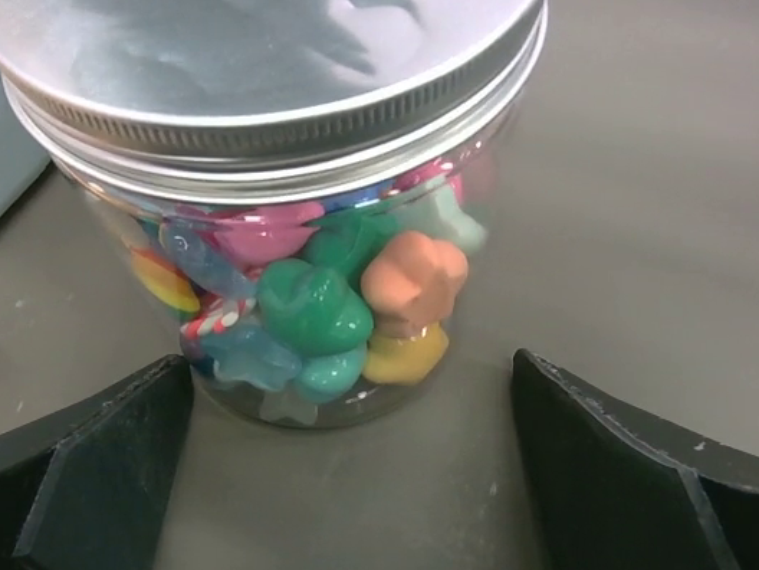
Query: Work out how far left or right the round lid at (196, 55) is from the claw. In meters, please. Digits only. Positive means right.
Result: -0.021
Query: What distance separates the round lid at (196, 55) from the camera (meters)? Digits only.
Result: 0.075
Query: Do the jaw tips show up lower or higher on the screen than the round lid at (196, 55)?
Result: lower
